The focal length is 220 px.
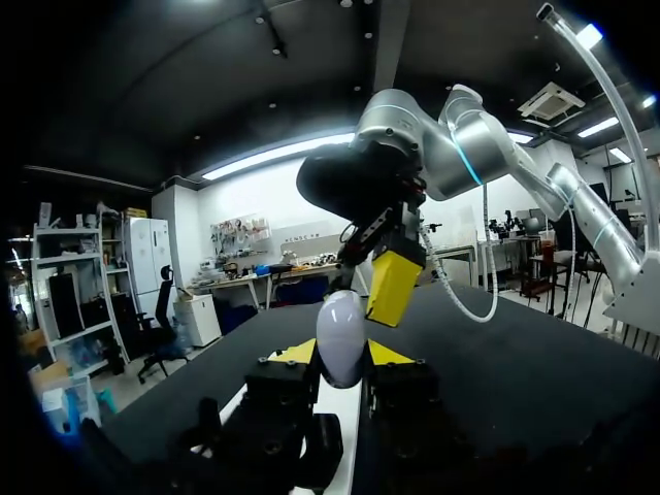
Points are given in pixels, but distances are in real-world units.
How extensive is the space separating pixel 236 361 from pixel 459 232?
3215 mm

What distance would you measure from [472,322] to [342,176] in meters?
0.350

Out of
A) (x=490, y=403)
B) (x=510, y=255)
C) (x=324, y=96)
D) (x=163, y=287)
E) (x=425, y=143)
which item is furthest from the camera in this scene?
(x=510, y=255)

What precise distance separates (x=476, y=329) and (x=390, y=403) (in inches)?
13.16

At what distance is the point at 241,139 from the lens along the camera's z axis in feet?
9.102

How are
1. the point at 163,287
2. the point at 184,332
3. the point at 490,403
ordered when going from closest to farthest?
the point at 490,403 → the point at 163,287 → the point at 184,332

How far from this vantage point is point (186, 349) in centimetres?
190.7

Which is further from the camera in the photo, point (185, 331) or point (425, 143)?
point (185, 331)

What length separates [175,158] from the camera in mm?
2783

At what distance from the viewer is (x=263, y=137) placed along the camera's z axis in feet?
9.073

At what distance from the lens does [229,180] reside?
3269mm

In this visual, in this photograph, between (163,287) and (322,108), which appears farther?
(322,108)

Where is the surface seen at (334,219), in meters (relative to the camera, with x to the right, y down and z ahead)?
(-0.157, -0.593, 3.152)

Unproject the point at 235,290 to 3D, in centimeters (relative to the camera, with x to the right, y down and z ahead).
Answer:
(-169.5, 47.5, 304.1)

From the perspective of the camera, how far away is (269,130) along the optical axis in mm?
2758

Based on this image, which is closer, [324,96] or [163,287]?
[163,287]

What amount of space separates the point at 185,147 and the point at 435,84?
438.9cm

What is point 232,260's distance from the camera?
3.231 meters

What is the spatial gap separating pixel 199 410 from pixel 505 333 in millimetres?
423

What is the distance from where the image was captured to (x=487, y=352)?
238mm

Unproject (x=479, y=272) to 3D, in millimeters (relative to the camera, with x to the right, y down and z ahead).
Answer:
(1979, 195, 2790)

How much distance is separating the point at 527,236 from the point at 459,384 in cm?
291.8

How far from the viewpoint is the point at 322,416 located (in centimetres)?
13.5
